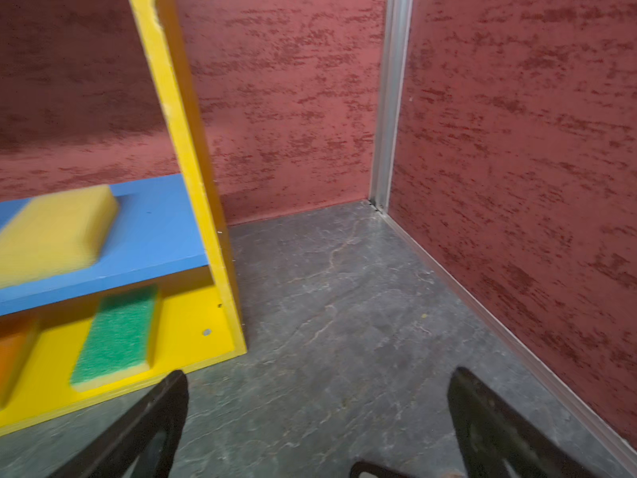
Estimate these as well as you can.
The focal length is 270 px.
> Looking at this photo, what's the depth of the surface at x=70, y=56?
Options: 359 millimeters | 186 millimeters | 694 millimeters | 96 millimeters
359 millimeters
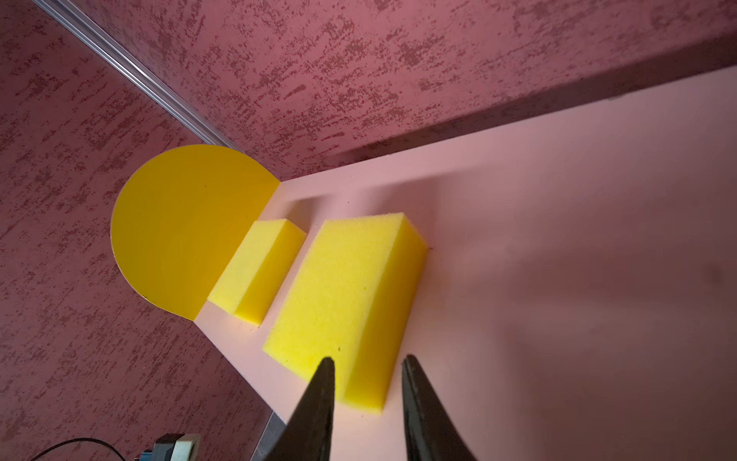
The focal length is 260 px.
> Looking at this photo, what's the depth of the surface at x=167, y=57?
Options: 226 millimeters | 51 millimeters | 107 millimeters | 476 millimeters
476 millimeters
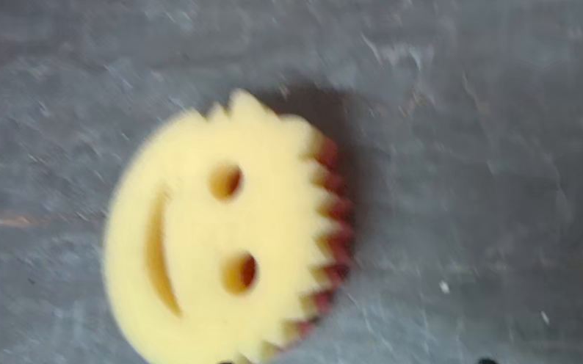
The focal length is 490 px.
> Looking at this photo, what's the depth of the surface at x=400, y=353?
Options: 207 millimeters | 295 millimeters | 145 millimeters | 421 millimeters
207 millimeters
